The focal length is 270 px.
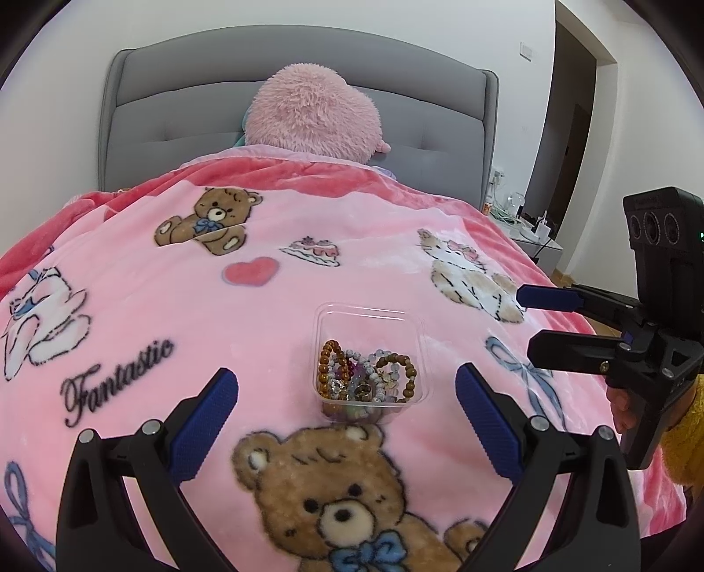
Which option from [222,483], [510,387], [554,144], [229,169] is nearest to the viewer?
[222,483]

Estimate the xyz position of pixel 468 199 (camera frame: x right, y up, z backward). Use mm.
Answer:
(469, 379, -936)

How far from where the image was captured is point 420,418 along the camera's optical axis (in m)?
0.235

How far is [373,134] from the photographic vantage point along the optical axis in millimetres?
704

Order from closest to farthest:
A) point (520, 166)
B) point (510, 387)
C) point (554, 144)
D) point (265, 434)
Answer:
point (265, 434)
point (510, 387)
point (520, 166)
point (554, 144)

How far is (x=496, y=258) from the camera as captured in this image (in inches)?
21.75

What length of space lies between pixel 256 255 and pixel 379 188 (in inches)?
14.43

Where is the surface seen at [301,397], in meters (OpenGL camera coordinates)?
(-0.044, -0.095, -0.239)

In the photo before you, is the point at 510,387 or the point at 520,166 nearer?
the point at 510,387

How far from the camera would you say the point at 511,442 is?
63mm

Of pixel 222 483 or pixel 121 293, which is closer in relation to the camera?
pixel 222 483

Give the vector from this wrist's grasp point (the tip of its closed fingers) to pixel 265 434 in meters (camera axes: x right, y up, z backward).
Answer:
(-0.071, -0.084, -0.072)

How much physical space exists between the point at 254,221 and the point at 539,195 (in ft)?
12.444

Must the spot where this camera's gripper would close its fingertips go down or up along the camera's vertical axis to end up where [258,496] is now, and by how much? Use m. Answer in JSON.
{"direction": "down", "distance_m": 0.119}

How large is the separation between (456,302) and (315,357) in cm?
22.0

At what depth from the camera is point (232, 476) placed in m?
0.165

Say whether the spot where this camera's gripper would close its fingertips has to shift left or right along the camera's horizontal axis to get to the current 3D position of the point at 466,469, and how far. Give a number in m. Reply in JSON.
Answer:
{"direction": "right", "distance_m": 0.106}

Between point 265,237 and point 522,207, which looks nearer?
point 265,237

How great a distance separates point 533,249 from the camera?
0.945 meters

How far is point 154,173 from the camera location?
2.158ft

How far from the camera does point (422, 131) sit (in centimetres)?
79.6

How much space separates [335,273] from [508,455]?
0.348 metres

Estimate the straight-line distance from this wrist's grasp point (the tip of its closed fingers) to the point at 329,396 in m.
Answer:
0.084

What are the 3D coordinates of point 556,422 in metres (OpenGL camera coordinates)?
(0.253, -0.153, -0.228)

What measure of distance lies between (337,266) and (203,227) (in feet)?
0.871

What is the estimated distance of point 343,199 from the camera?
0.554 meters

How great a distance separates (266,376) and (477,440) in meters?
0.215
